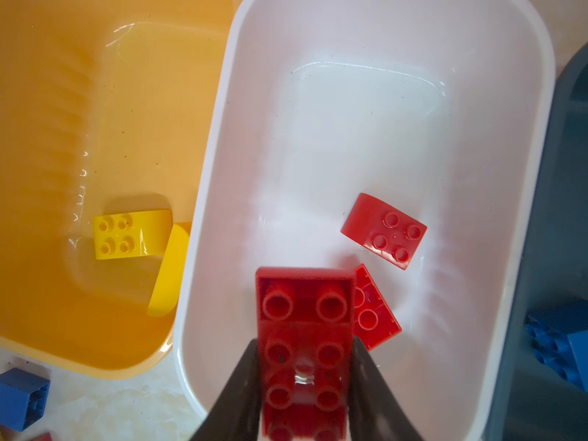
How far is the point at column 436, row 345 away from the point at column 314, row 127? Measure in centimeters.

16.5 cm.

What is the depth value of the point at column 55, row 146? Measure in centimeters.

20.1 cm.

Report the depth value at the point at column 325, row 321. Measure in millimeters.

78 mm.

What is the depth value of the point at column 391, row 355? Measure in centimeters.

18.2 cm.

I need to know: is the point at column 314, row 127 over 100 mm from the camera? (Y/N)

Y.

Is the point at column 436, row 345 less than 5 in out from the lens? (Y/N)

N.

